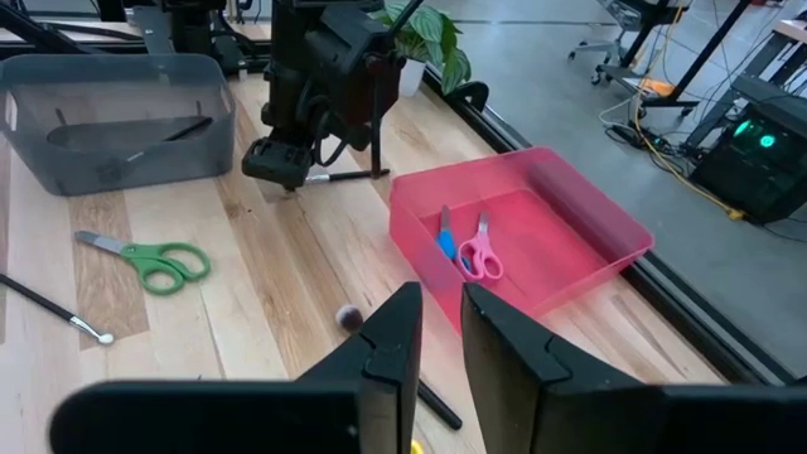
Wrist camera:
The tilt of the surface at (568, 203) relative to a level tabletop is 82 deg.
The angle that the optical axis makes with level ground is 44 deg.
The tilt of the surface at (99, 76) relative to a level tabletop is 90 deg.
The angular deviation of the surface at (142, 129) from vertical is 90 deg.
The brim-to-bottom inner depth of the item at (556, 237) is 6.3 cm.
